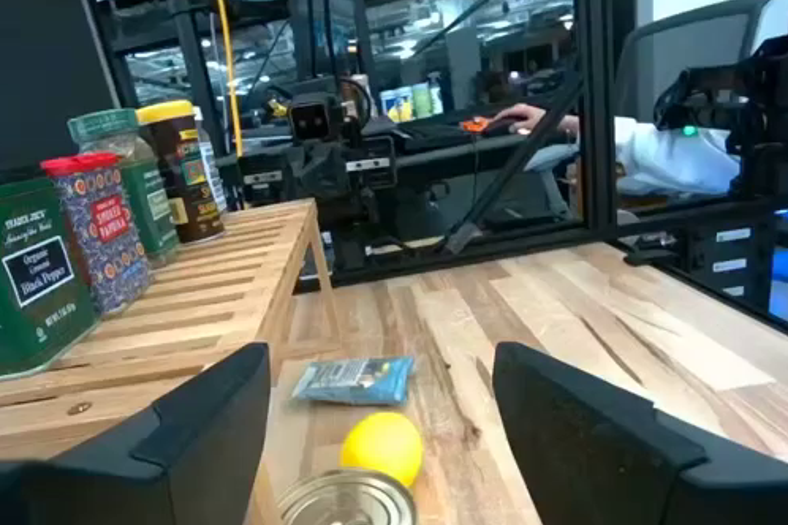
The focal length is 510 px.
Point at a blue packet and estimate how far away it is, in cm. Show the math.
Location: (350, 381)
Opposite edges: (301, 380), (407, 380)
Size in pixels = 407 − 301 = 106 px
True size ≈ 10.1 cm
Distance = focal length × true size ÷ size in pixels = 510 × 10.1 ÷ 106 = 48.6 cm
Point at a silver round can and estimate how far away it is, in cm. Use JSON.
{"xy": [350, 522], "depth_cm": 28.0}
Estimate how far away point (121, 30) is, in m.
3.672
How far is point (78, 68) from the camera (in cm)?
334.1
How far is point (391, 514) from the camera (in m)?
0.281
